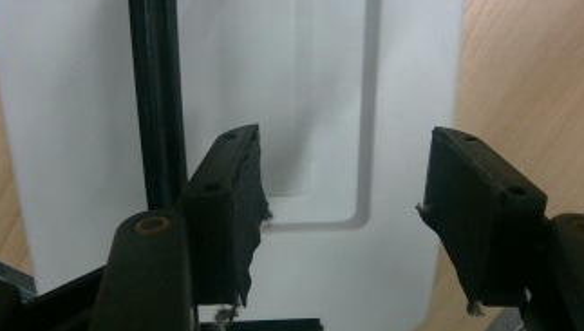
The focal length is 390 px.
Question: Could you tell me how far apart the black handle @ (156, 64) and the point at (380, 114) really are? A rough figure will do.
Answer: I'd say 3 inches.

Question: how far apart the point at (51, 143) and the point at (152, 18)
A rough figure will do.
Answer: My estimate is 3 inches.

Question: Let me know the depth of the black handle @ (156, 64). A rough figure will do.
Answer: I'd say 4 inches.

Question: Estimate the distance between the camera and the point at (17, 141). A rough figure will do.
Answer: The depth is 6 inches.

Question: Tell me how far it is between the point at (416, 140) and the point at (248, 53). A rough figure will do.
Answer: 3 inches or so.

